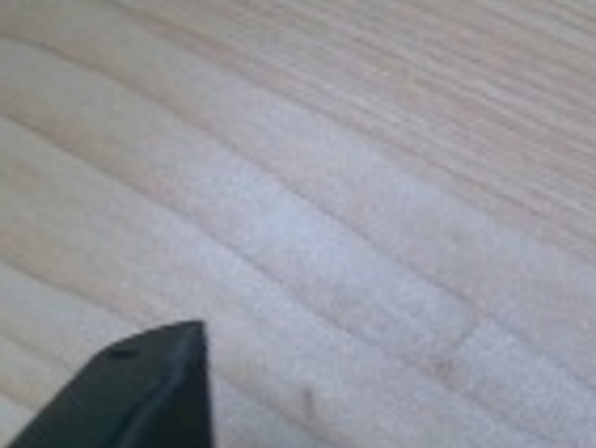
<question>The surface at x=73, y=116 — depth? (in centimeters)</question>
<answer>14.3 centimeters or so.</answer>
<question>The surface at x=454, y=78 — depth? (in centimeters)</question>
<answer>13.9 centimeters or so.</answer>
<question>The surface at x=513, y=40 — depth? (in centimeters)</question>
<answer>14.2 centimeters or so.</answer>
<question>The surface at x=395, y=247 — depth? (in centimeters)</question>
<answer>12.3 centimeters or so.</answer>
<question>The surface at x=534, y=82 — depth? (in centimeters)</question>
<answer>13.7 centimeters or so.</answer>
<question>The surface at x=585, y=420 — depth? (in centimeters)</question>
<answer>10.5 centimeters or so.</answer>
